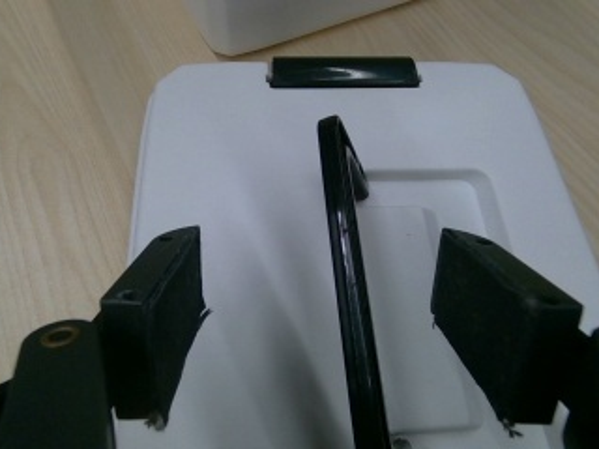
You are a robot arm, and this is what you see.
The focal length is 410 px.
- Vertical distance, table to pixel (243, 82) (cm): 3
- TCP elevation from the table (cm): 6
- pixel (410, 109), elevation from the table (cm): 3
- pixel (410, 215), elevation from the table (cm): 3
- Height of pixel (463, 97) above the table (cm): 3
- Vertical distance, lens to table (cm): 17
